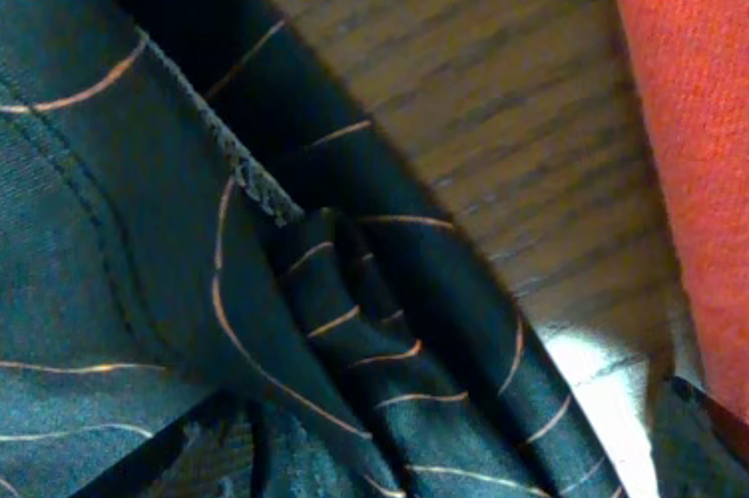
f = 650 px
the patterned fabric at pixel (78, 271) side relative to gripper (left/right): Left
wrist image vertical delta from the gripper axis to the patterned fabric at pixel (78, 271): Up: 2.7cm
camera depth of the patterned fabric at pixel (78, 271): 8.4cm
